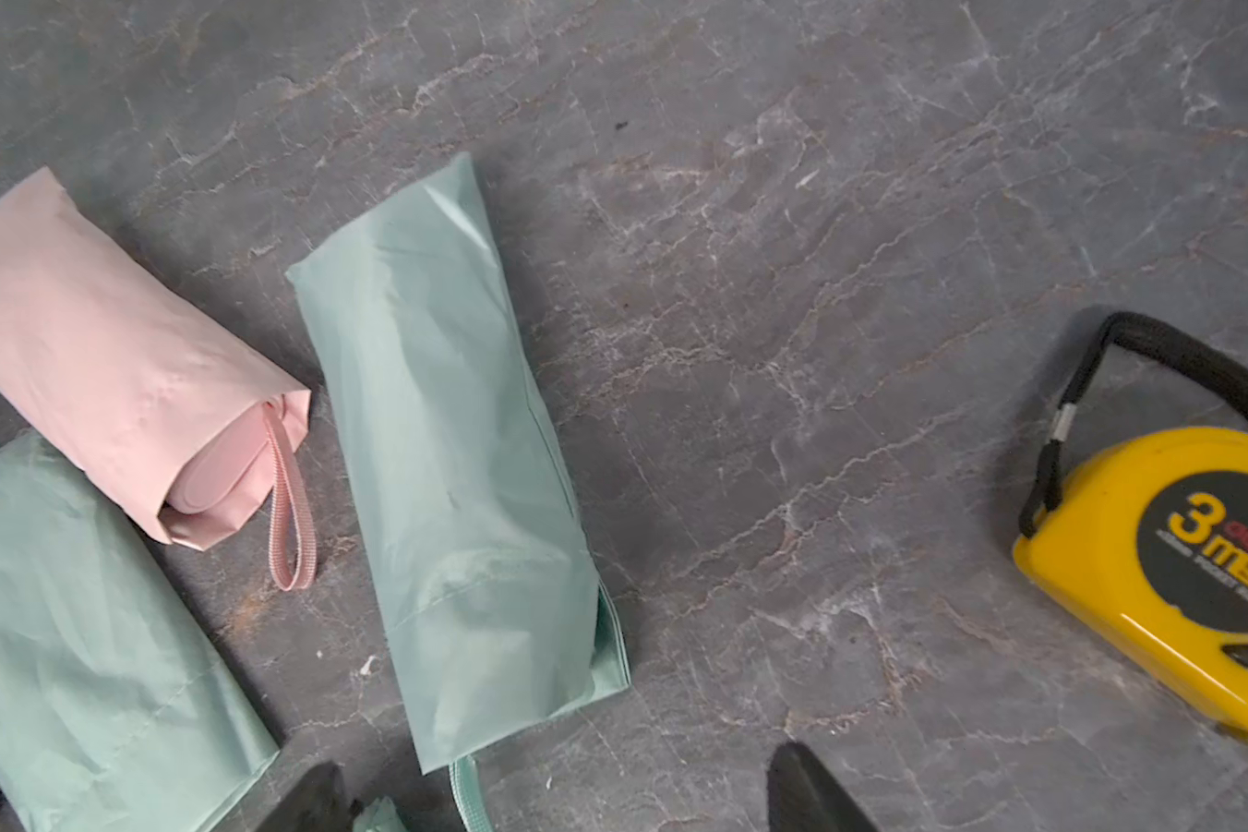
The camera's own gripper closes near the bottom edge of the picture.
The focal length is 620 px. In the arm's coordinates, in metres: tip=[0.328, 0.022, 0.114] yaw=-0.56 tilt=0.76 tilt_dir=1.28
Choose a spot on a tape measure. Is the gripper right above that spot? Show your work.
Tape measure: pixel (1203, 539)
Spot straight below the gripper: (634, 726)
Gap right in the image ≈ 0.139 m
Gap up in the image ≈ 0.046 m
Image right, in the arm's axes = (cos(yaw), sin(yaw)) = (cos(-0.56), sin(-0.56)) = (0.847, -0.531)
Image up, in the arm's axes = (-sin(yaw), cos(yaw)) = (0.531, 0.847)
Move = gap right × image right + gap up × image up = 0.139 × (0.847, -0.531) + 0.046 × (0.531, 0.847) = (0.142, -0.035) m
Target = tip + move = (0.328, 0.022) + (0.142, -0.035) = (0.470, -0.013) m
Distance to move = √(0.142² + (-0.035)²) = 0.146 m
Lined up (within 0.02 m)? 0.146 ≥ 0.02, so no
